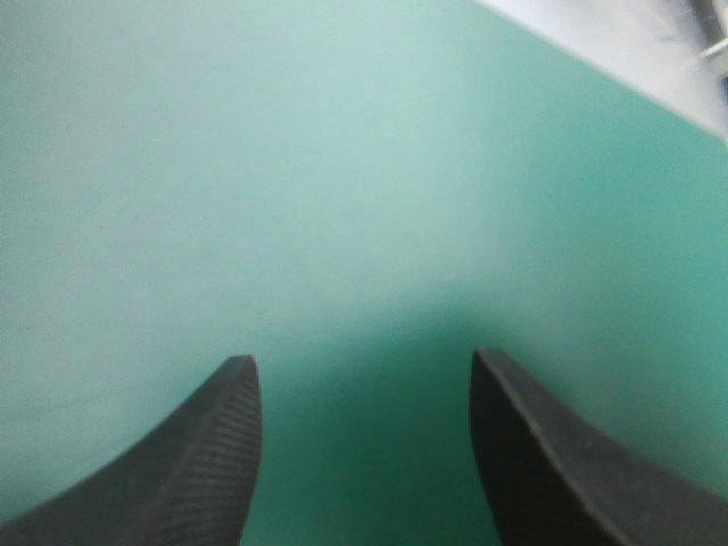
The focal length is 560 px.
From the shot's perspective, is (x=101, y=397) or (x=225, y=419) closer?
(x=225, y=419)

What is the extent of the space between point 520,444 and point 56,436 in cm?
18.3

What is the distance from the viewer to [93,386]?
216 mm

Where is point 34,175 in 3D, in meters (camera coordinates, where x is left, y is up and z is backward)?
(0.135, 0.029, -0.236)

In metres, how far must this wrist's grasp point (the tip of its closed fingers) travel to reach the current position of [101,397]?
0.14

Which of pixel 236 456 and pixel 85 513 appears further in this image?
pixel 236 456

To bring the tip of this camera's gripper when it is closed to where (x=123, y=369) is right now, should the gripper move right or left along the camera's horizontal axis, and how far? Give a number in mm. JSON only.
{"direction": "left", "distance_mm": 94}

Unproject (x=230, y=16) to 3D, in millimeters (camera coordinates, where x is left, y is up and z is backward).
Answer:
(74, 131, -325)

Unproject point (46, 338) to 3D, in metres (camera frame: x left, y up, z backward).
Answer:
(0.118, -0.035, -0.215)

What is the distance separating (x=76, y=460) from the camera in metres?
0.21

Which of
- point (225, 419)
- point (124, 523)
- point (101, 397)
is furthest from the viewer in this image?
point (101, 397)

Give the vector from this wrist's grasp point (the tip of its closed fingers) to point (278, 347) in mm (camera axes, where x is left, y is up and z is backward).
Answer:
(39, -16, -141)

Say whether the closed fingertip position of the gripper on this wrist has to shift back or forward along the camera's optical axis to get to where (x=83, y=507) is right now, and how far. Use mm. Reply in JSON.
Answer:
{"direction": "back", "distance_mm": 52}

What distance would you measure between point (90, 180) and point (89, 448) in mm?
111

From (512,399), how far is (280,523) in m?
0.17

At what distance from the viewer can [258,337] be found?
25.8cm

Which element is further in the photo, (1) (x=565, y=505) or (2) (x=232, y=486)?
(2) (x=232, y=486)

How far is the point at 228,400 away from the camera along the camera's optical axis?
97mm

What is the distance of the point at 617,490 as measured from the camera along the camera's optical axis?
6.8 centimetres

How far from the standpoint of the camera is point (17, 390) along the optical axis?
0.20 metres

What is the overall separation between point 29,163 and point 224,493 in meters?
0.20

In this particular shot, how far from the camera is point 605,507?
0.06 m

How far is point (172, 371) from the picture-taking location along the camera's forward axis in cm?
23.0

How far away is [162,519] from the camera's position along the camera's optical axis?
6.7 cm

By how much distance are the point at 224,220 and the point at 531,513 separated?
0.21 metres

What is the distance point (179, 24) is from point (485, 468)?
0.28 m

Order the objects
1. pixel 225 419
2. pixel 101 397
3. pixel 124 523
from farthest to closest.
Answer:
pixel 101 397, pixel 225 419, pixel 124 523
